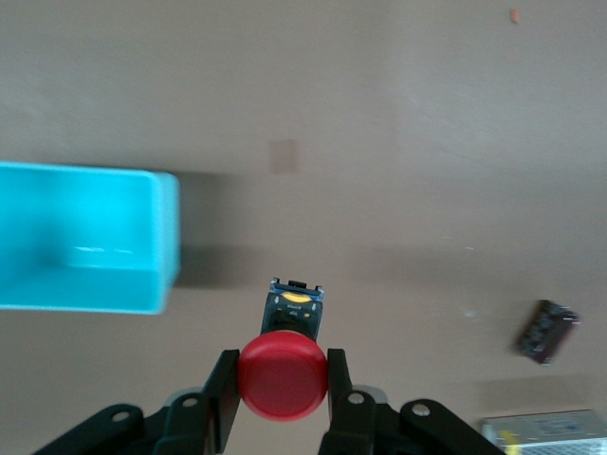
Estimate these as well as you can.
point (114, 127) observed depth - 30.8 centimetres
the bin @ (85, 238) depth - 32.9 centimetres
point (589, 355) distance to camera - 39.5 centimetres
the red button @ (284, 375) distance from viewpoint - 14.7 centimetres
